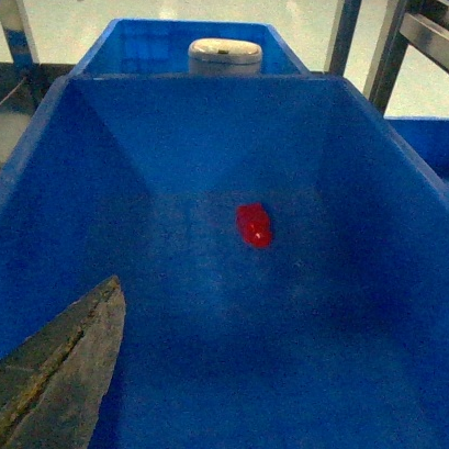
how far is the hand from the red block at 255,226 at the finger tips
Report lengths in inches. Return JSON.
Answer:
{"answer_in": 17}
